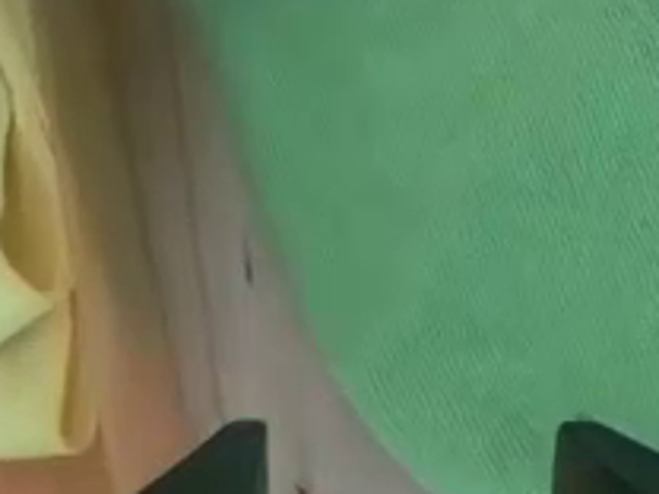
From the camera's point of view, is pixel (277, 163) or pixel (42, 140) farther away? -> pixel (277, 163)
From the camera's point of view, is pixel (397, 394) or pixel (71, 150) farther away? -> pixel (71, 150)
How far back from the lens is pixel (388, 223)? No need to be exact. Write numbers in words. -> thirty-one centimetres
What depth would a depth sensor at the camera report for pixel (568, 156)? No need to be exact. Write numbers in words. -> thirty centimetres
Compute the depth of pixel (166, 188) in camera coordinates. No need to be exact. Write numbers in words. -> thirty-four centimetres
